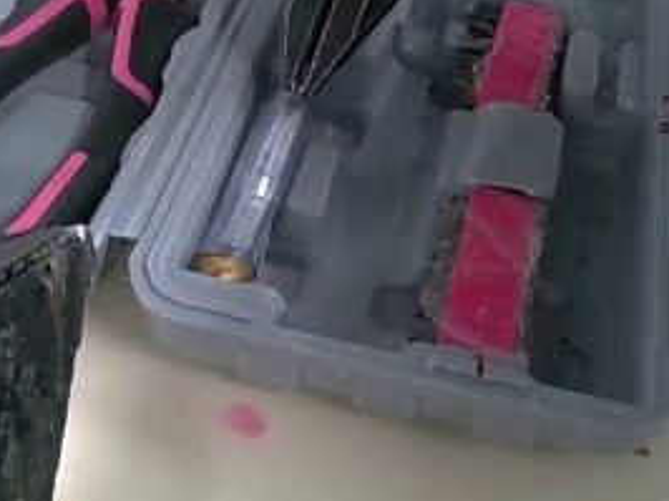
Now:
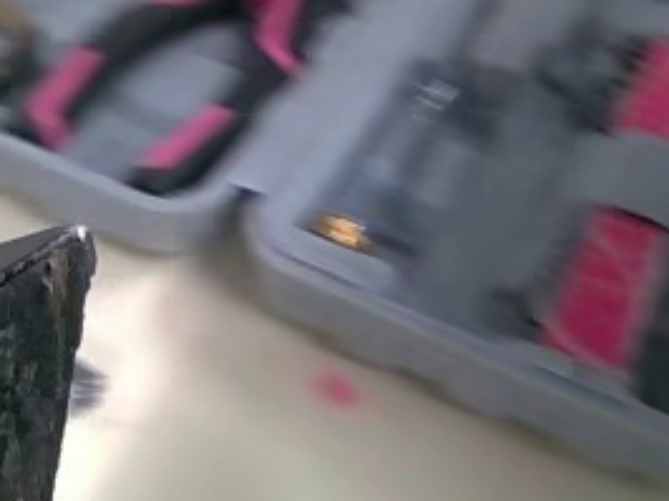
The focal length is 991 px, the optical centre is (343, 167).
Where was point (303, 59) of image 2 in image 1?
[160, 84]
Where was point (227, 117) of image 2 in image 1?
[89, 162]
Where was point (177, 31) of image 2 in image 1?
[22, 76]
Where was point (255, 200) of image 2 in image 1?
[132, 247]
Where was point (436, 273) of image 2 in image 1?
[324, 286]
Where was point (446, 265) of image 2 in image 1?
[332, 275]
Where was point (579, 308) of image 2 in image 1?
[467, 297]
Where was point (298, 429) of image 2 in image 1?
[214, 470]
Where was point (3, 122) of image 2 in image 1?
out of view
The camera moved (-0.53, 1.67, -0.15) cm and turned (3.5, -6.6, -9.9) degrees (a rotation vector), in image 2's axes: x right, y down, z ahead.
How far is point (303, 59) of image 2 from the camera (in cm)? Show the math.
In image 1: (160, 84)
Lens distortion: small
With the camera's turn undone = (160, 84) rotated by (-3.5, 6.6, 9.9) degrees = (287, 125)
Disparity in y = 125 - 59 = 66 px
Pixels from centre = 125 - 167 = -42 px
Depth = (focal length * move down - pixels from centre * move ahead) / disparity = (991 * 1.67 - (-42) * (-0.15)) / 66 = (1654.97 - 6.3) / 66 = 1648.67 / 66 = 25.0 cm
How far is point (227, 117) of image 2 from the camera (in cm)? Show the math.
In image 1: (89, 162)
Lens distortion: small
With the camera's turn undone = (89, 162) rotated by (-3.5, 6.6, 9.9) degrees = (206, 189)
Disparity in y = 189 - 117 = 72 px
Pixels from centre = 189 - 167 = 22 px
Depth = (focal length * move down - pixels from centre * move ahead) / disparity = (991 * 1.67 - 22 * (-0.15)) / 72 = (1654.97 - (-3.3)) / 72 = 1658.27 / 72 = 23.0 cm
